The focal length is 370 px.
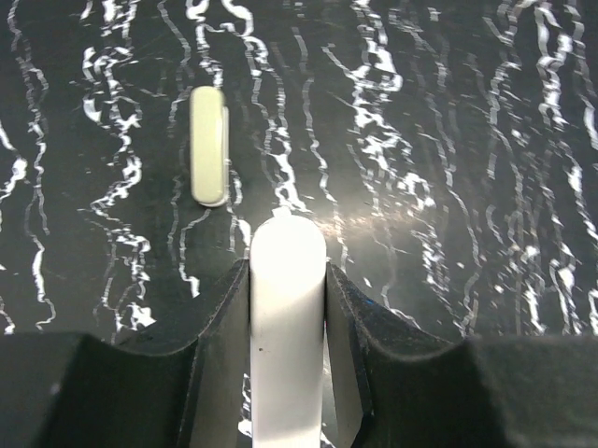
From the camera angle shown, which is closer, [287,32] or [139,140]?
[139,140]

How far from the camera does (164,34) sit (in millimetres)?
378

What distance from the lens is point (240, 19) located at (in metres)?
0.388

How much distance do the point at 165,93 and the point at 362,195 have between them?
8.93 inches

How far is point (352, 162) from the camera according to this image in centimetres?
38.3

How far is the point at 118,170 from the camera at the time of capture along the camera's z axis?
0.360 m

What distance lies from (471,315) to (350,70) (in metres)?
0.289

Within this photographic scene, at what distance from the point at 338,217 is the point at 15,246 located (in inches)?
12.33

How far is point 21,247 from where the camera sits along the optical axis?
344 mm

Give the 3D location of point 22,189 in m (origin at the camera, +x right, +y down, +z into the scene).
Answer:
(-0.260, -0.036, 0.349)

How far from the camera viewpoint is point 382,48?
0.400 metres

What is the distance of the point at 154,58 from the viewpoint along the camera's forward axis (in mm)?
375

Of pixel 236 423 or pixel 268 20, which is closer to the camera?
pixel 236 423

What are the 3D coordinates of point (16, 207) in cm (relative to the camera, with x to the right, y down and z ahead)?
(-26.5, -1.9, 34.7)

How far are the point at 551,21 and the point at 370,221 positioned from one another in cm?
32.6

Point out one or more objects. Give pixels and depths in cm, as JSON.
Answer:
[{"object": "stapler", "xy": [208, 145], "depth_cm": 32.5}, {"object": "white rounded bar", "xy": [288, 317], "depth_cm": 13.1}]

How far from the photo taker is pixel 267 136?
377 millimetres

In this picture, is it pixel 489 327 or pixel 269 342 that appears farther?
pixel 489 327
